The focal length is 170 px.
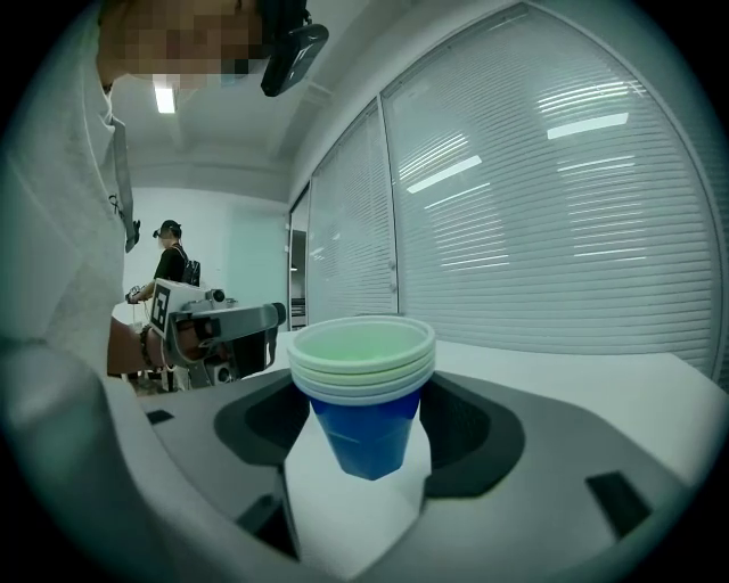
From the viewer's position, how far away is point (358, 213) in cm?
97.7

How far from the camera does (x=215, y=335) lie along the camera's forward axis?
13.7cm

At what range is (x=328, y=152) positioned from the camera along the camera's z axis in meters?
1.327

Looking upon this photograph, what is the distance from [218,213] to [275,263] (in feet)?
3.609

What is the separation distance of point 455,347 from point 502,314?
17.4cm

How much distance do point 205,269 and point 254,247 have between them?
2.386 ft

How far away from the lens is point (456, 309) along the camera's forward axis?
533 millimetres

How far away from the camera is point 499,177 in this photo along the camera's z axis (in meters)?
0.394

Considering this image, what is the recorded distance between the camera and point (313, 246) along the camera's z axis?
4.996 feet

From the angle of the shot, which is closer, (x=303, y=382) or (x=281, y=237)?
(x=303, y=382)

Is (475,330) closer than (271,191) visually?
Yes

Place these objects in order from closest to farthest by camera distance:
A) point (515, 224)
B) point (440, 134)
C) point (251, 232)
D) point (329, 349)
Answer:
point (329, 349)
point (515, 224)
point (440, 134)
point (251, 232)

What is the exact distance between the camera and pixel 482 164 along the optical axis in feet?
1.407

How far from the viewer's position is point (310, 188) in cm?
167.9

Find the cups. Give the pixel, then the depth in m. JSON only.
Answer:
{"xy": [366, 392], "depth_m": 0.053}

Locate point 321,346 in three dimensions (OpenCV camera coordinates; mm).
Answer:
(-23, 32, 89)

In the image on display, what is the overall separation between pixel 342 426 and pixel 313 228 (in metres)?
1.671

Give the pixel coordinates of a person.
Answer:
[171, 268]

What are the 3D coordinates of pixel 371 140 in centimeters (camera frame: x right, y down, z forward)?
(5.2, -92.3, 88.1)
